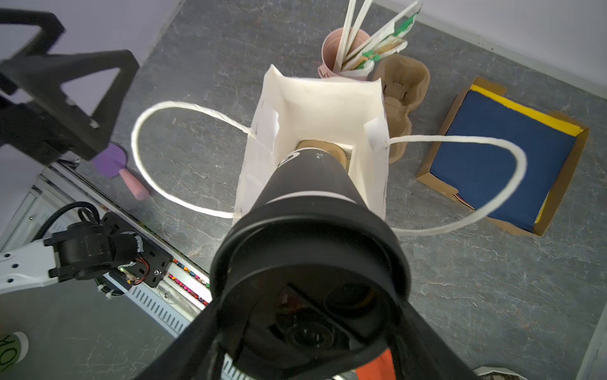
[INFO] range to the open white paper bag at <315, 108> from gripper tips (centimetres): 20
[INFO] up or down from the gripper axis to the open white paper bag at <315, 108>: up
